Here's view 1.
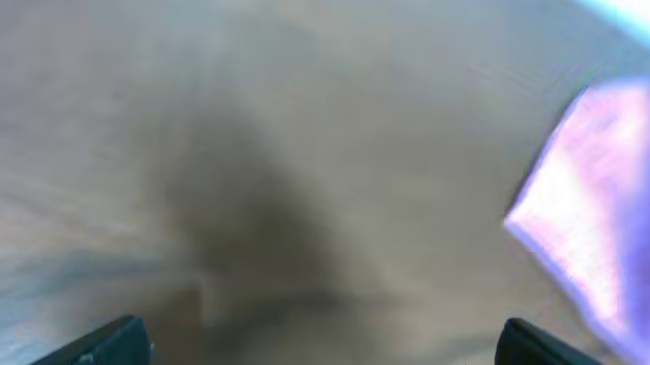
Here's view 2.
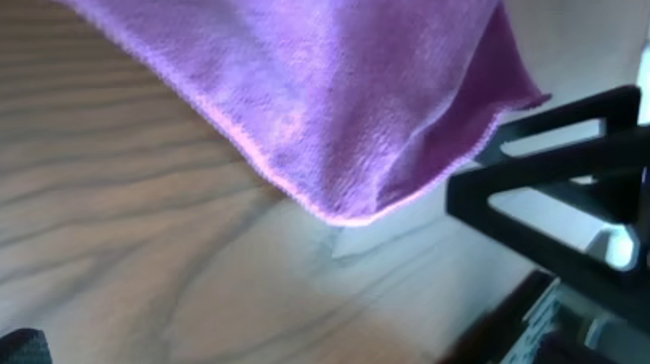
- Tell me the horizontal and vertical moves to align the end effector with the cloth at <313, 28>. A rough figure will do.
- 11 mm right, 35 mm up
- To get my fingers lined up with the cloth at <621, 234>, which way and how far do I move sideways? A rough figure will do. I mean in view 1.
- 270 mm right
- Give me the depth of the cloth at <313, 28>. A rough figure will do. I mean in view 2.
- Roughly 193 mm
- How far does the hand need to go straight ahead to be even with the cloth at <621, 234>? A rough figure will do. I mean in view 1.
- Roughly 219 mm
